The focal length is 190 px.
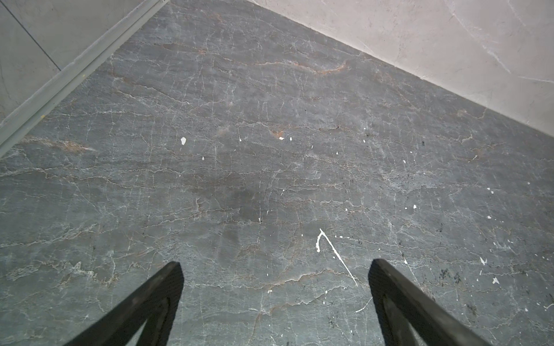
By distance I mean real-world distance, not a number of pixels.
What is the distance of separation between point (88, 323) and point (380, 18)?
0.580m

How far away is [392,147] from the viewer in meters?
0.320

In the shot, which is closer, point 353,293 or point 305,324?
point 305,324

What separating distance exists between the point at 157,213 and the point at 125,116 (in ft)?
0.417

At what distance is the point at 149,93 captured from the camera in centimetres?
26.3

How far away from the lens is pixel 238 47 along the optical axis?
13.19 inches

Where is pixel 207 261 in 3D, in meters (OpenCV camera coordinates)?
(-0.072, 0.093, 0.200)

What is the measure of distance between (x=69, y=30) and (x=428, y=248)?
1.966ft

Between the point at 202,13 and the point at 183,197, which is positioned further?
the point at 202,13

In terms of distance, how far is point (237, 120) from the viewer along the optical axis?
0.904 ft

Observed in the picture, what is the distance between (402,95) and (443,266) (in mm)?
284

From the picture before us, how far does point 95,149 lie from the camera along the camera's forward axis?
0.220 metres

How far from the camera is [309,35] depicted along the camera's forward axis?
15.44 inches

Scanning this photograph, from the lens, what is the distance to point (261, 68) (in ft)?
1.073

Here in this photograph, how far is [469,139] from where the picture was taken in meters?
0.374

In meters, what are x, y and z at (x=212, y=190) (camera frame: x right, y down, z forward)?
(-0.077, 0.029, 0.229)

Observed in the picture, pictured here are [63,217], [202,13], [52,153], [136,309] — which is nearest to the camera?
[136,309]

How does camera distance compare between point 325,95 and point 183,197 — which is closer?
point 183,197

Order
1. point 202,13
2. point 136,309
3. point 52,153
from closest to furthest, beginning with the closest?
point 136,309 → point 52,153 → point 202,13

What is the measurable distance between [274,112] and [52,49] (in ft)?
1.095

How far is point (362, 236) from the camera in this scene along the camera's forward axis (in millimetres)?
247

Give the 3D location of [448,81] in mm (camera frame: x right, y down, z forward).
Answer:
(385, -173, 435)

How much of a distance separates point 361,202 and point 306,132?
122 millimetres
